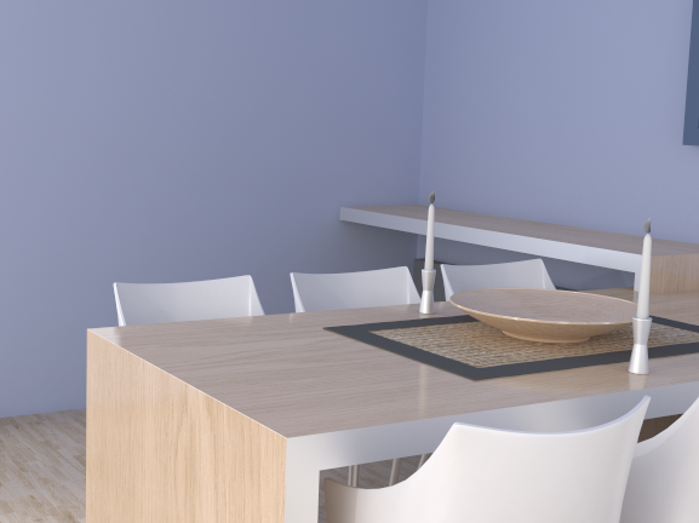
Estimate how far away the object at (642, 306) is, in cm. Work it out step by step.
Edges: (648, 219), (638, 374)
Actual span ≈ 34.4 cm
Span in the image = √((648 − 638)² + (374 − 219)²) = 155 px
Focal length ≈ 1070 px
Distance from the camera = focal length × actual span ÷ span in the image = 1070 × 34.4 ÷ 155 = 237.5 cm
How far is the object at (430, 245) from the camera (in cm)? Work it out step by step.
Edges: (433, 193), (426, 314)
Actual span ≈ 34.5 cm
Span in the image = √((433 − 426)² + (314 − 193)²) = 121 px
Distance from the camera = focal length × actual span ÷ span in the image = 1070 × 34.5 ÷ 121 = 305.1 cm
